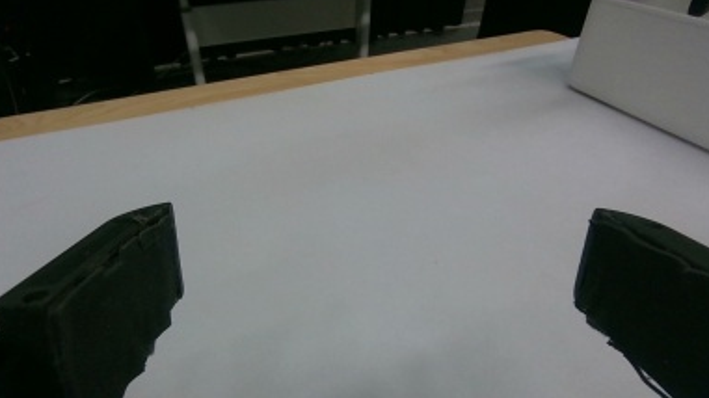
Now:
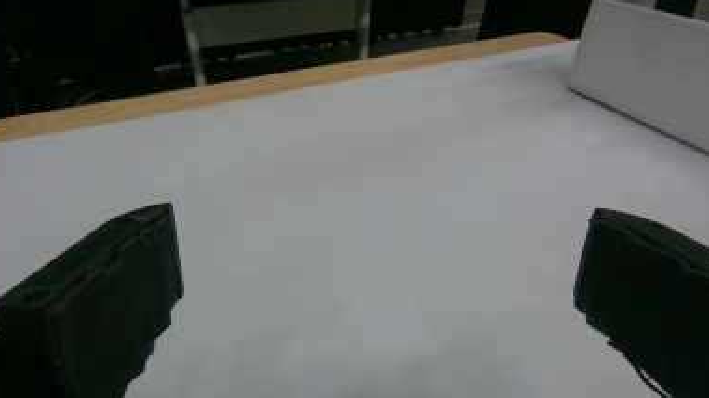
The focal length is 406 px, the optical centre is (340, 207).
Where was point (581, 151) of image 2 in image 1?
[582, 150]
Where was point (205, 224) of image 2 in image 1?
[204, 223]
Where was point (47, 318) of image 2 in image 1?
on the gripper
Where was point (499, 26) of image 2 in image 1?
[499, 25]
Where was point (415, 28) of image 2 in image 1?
[415, 27]
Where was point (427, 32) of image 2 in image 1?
[426, 31]
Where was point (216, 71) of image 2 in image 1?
[216, 70]
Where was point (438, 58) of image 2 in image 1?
[438, 57]
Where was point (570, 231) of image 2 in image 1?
[570, 230]
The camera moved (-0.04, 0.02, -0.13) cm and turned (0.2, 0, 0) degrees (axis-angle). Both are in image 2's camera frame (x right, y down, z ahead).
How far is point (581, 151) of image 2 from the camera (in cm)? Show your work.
In image 1: (582, 150)
Lens distortion: small
Corrected for the turn = (582, 150) rotated by (-0.2, 0, 0) degrees = (582, 151)
Parallax in x = 582 - 581 = 1 px, too small to triangulate
Depth ≈ 34.7 cm
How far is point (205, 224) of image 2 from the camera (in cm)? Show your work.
In image 1: (204, 223)
Lens distortion: small
Corrected for the turn = (204, 223) rotated by (-0.2, 0, 0) degrees = (204, 224)
Parallax in x = 204 - 205 = -1 px, too small to triangulate
Depth ≈ 26.6 cm
